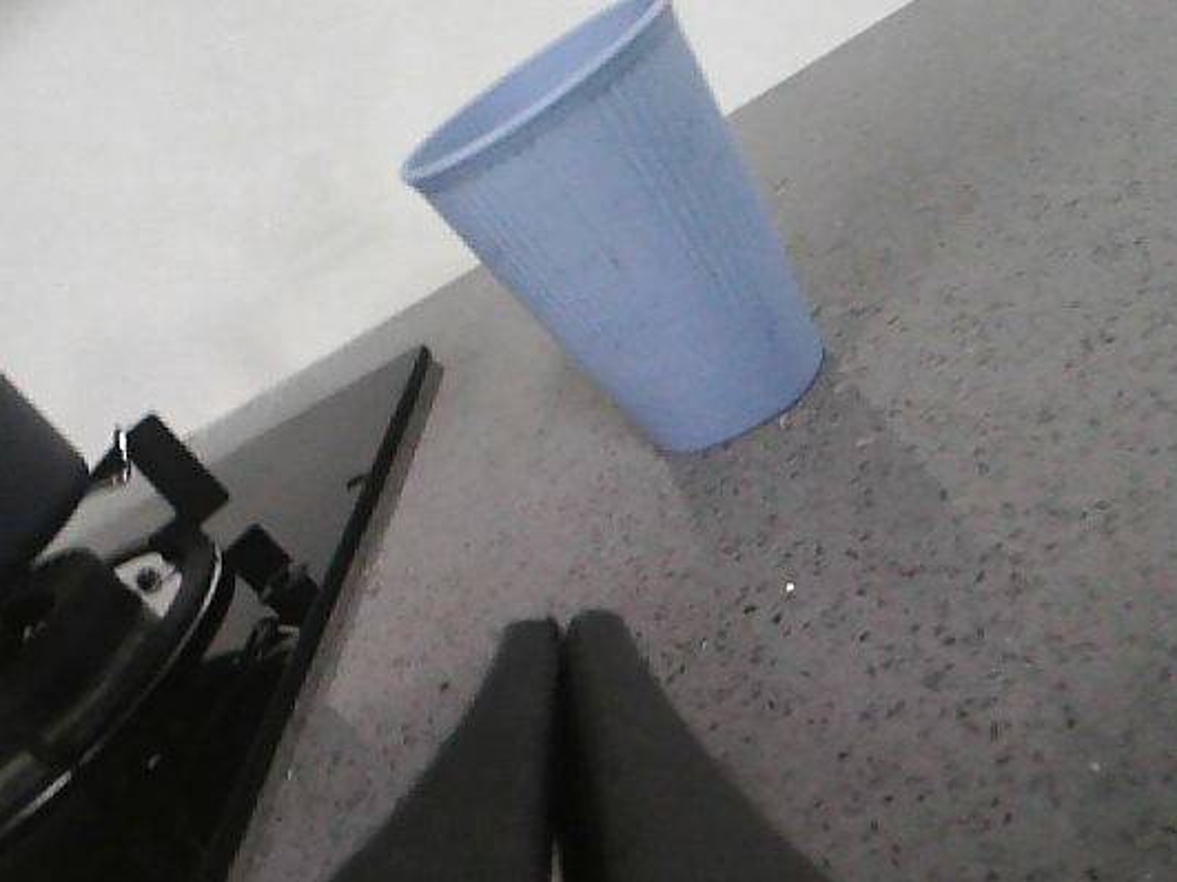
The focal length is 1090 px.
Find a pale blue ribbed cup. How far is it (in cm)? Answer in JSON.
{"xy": [592, 176], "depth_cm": 25.1}
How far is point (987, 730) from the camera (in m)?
0.180
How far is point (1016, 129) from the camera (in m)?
0.355
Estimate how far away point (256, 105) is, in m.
0.566
